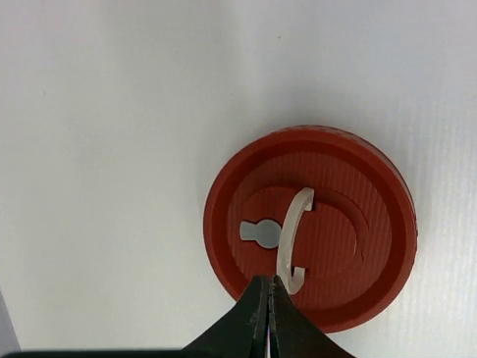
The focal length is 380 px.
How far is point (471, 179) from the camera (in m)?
0.190
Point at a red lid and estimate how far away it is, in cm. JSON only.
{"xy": [355, 239], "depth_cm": 20.2}
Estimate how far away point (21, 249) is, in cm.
29.1
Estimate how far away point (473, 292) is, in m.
0.207
